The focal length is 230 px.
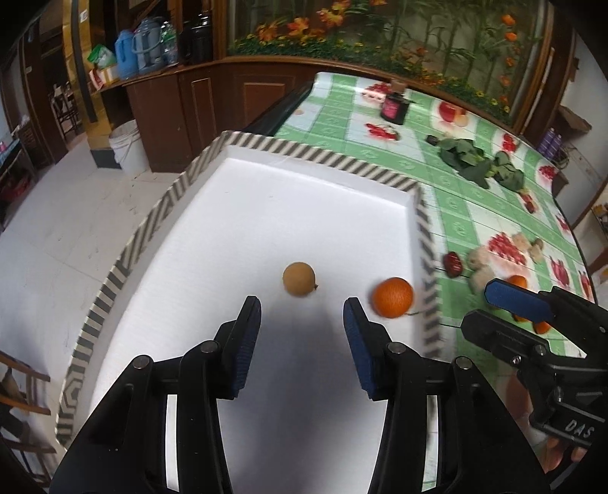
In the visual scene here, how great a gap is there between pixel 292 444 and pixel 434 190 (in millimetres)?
327

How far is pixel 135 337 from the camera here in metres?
0.130

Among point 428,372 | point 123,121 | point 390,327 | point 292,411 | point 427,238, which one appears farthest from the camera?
point 123,121

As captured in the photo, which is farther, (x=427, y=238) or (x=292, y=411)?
(x=427, y=238)

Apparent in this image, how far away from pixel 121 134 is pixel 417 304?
1923 mm

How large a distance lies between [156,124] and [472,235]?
1588mm

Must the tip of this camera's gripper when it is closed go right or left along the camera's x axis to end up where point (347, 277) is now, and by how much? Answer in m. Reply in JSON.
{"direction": "right", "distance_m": 0.037}

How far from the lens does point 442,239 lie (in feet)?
0.754

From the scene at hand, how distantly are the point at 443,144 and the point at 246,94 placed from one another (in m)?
1.145

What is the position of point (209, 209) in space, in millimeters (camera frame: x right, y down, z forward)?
(-87, -37, 207)

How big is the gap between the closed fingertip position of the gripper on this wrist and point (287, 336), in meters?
0.036

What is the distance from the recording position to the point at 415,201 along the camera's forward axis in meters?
0.229

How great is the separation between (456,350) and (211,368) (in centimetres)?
19.4

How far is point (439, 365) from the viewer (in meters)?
0.069

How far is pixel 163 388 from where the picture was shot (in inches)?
2.46

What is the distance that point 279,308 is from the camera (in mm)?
165

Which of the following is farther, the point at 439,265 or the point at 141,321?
the point at 439,265

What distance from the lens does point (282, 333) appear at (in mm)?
154

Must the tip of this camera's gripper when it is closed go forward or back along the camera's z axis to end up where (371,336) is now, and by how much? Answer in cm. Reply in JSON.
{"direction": "back", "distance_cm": 4.4}

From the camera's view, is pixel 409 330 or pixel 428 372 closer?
pixel 428 372

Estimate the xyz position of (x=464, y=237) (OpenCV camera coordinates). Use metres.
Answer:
(0.200, -0.014, 0.236)

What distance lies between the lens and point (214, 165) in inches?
9.03

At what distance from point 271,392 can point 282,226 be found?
0.449ft

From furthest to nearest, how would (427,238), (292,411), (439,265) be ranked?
1. (439,265)
2. (427,238)
3. (292,411)

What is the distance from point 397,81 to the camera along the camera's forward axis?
0.351 m

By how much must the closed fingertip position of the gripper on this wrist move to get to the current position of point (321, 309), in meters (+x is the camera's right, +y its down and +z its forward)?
(0.015, 0.010, 0.038)

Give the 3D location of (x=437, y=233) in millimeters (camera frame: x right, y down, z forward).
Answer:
(155, -17, 235)
